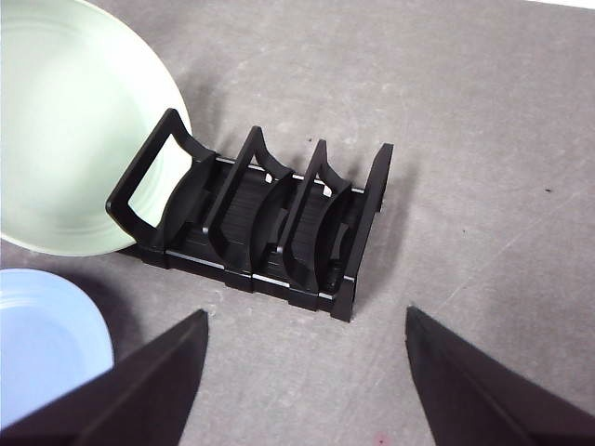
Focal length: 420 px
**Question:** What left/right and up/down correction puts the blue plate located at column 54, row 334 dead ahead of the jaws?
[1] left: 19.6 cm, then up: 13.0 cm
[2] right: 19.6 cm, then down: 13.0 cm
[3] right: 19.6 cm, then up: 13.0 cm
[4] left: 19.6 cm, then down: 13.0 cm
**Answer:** [4]

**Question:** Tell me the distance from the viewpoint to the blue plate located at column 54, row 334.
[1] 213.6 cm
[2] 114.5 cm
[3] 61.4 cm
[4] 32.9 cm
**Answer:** [4]

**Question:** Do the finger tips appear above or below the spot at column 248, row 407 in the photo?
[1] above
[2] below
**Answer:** [1]

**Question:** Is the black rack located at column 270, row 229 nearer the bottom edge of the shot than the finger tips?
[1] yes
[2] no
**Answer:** [2]

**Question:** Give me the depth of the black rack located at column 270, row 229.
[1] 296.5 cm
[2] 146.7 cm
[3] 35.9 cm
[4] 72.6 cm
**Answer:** [3]

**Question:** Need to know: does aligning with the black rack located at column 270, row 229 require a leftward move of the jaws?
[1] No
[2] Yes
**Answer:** [2]

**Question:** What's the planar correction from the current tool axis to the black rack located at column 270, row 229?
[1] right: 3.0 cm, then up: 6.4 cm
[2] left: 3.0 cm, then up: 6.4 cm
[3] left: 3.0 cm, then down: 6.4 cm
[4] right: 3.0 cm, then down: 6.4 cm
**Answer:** [3]

